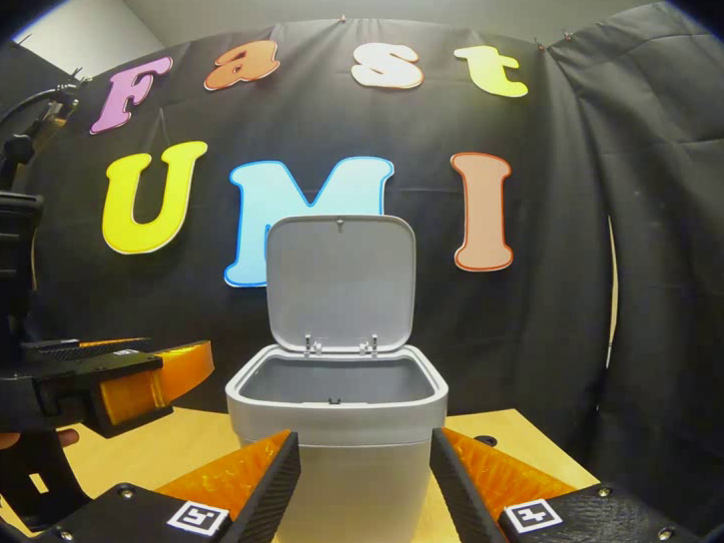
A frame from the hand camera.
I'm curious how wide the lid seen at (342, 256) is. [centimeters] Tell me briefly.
18.5 centimeters or so.

